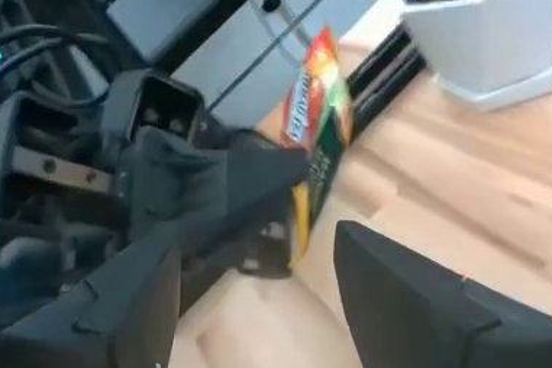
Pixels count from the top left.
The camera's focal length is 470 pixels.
how far is the white pot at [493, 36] away from the gripper tips
Use a full sentence.
Right now, the white pot is 394mm from the gripper tips.
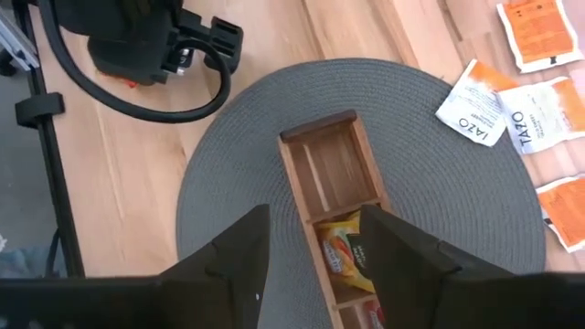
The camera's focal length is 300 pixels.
how far is the wooden compartment tray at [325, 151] away from the gripper tips
Use a full sentence.
Right now, the wooden compartment tray is 209mm from the gripper tips.
